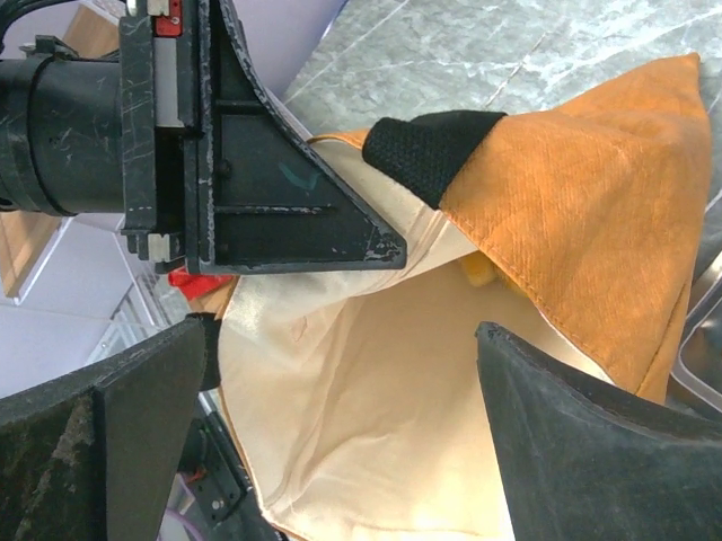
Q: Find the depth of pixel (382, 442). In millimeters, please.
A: Looks like 319 millimeters.
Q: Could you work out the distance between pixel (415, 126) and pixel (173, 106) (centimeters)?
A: They're about 8.0 centimeters apart.
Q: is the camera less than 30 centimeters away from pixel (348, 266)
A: Yes.
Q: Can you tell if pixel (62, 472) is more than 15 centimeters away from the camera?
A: No.
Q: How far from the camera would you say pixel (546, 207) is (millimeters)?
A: That's 158 millimeters.
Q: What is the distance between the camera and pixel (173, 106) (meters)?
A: It's 0.159 meters away.
